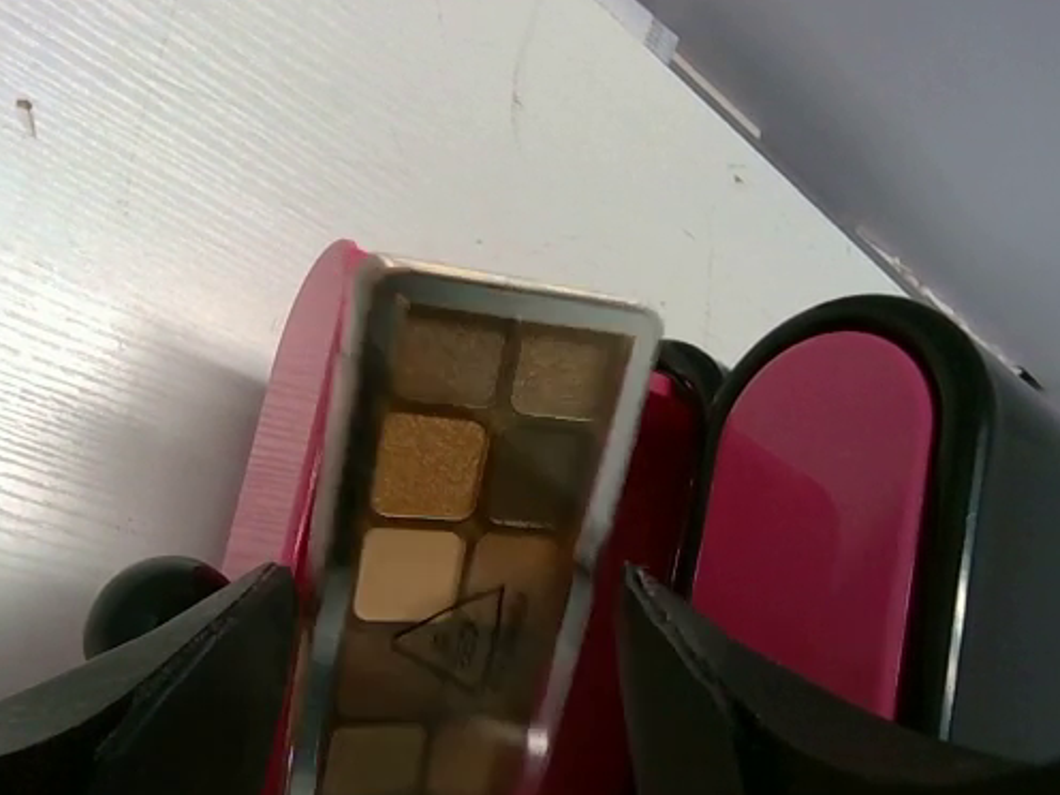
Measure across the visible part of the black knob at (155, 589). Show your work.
Real size ≈ 2.5 cm
Edge pixels: (83, 632), (203, 562)
Apparent size = √((203 - 83)² + (632 - 562)²) = 139 px
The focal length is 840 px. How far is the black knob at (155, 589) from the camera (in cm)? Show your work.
Distance from the camera = focal length × real size / apparent size = 840 × 2.5 / 139 = 15.1 cm
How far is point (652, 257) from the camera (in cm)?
36.4
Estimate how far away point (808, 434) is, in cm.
17.5
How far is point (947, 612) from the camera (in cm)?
14.5
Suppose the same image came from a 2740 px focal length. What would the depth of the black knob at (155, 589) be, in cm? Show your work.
Distance from the camera = focal length × real size / apparent size = 2740 × 2.5 / 139 = 49.3 cm
